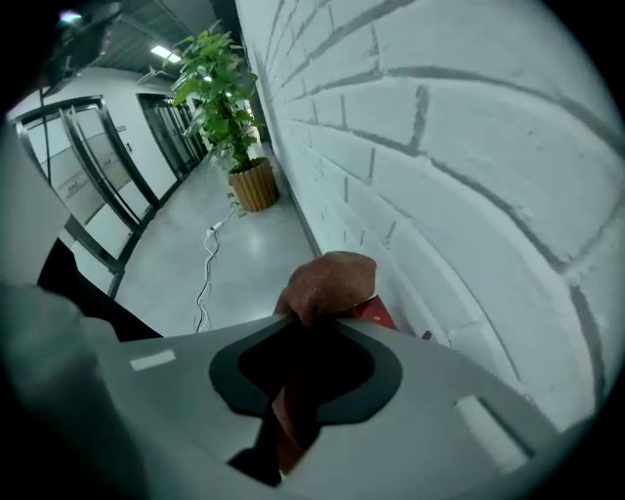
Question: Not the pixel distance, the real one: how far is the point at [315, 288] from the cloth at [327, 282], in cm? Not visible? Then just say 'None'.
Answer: 0.9 centimeters

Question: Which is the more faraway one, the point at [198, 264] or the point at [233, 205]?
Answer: the point at [233, 205]

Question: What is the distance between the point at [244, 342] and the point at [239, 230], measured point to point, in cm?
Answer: 118.8 centimeters

